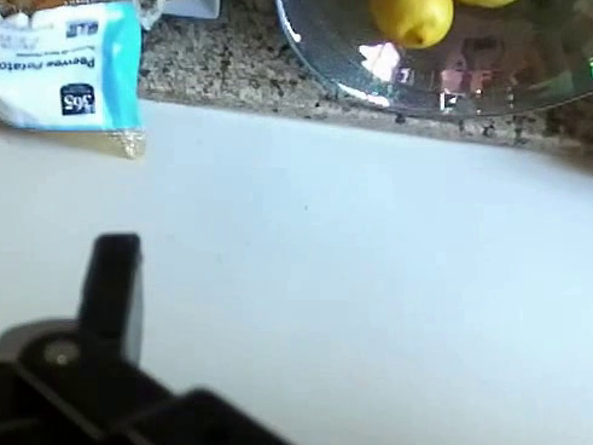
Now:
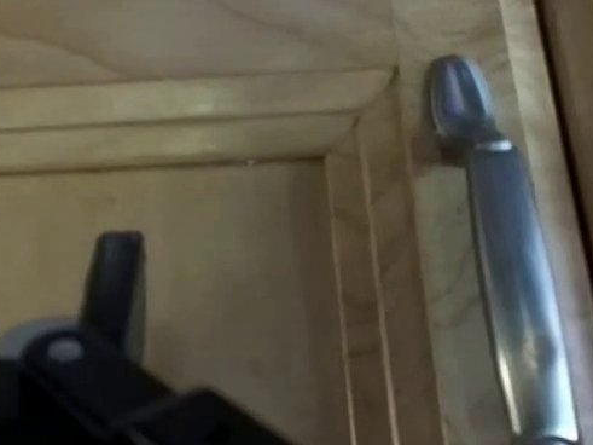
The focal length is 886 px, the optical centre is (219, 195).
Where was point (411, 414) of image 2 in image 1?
out of view
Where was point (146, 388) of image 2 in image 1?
on the gripper
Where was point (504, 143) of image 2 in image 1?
out of view
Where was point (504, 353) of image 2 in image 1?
out of view
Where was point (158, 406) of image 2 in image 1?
on the gripper
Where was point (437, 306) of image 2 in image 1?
out of view
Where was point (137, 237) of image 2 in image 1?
on the gripper
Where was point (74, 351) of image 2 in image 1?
on the gripper
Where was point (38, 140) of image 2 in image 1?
out of view
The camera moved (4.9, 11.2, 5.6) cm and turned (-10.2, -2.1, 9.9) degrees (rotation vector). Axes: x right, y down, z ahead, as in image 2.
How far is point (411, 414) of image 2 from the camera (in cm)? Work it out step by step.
In image 1: out of view, so can't triangulate
Estimated depth ≈ 18.9 cm
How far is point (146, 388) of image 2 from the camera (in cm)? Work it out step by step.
In image 1: it moves with the camera, so can't triangulate
Estimated depth ≈ 10.5 cm
